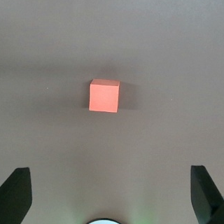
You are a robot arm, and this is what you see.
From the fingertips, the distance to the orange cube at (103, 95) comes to 430 millimeters.
